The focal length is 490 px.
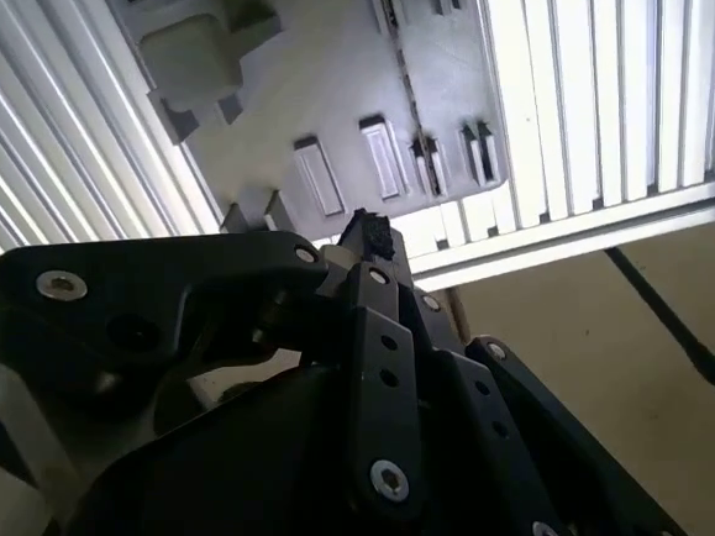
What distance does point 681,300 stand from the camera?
122.7 centimetres

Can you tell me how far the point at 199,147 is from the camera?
1.097 ft

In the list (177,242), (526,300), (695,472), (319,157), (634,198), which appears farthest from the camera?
(695,472)

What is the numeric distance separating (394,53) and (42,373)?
286mm

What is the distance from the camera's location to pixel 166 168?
351 mm

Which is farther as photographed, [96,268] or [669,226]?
[669,226]

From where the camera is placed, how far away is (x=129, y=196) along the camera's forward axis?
14.31 inches

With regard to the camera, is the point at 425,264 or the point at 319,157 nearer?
the point at 319,157

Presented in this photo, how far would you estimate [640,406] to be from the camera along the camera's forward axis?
1.551m

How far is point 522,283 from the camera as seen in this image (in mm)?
1318

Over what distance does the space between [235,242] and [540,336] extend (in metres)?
1.438

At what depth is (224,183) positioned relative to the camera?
34.9cm

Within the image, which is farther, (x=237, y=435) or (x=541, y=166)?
(x=541, y=166)

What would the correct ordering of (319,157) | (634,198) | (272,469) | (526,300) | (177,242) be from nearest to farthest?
(272,469) → (177,242) → (319,157) → (634,198) → (526,300)

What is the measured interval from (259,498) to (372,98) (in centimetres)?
29.1

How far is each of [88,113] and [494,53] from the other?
273mm

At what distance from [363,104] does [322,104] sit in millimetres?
27

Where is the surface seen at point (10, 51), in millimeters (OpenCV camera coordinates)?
(-222, -139, 309)

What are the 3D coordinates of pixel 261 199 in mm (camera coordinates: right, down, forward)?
(-70, -50, 355)

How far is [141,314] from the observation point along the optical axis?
73mm

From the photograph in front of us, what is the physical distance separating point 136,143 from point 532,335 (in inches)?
50.69

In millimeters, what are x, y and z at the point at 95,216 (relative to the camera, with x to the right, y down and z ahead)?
(-200, -39, 372)

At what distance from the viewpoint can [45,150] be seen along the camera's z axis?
34.3 centimetres
